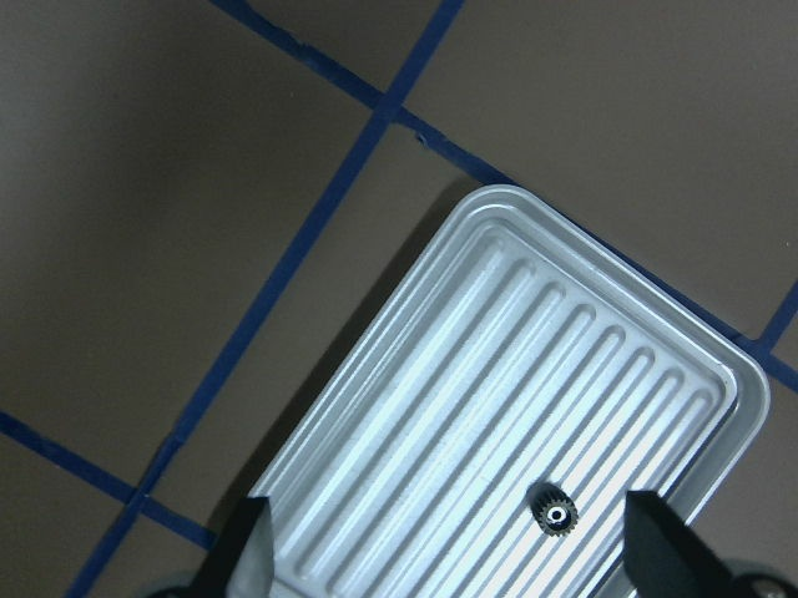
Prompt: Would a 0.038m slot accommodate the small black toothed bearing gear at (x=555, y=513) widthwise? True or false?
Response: true

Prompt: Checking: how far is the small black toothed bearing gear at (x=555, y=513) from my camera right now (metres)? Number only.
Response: 0.301

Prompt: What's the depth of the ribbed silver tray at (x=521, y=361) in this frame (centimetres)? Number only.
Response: 29.8

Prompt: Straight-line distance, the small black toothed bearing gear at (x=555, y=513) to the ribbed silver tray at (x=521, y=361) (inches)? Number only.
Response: 3.2

